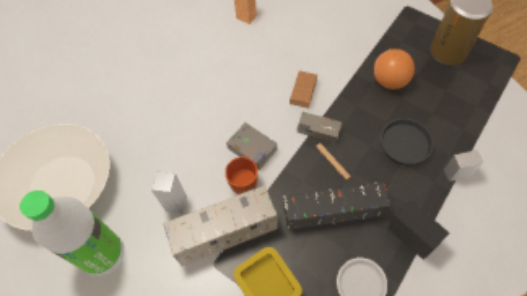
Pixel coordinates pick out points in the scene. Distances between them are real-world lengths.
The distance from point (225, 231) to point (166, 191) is 9.5 centimeters.
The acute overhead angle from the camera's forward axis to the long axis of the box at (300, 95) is 21 degrees.
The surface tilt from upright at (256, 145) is 90 degrees.
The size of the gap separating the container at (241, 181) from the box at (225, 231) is 1.8 centimeters.
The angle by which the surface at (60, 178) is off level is 0 degrees.
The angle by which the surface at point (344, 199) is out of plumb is 90 degrees.
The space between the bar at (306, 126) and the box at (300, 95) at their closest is 2.1 centimeters.
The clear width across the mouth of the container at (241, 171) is 4.5 centimeters.
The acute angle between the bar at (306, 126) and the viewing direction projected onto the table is 67 degrees.
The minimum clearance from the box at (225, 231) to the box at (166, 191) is 2.8 centimeters.
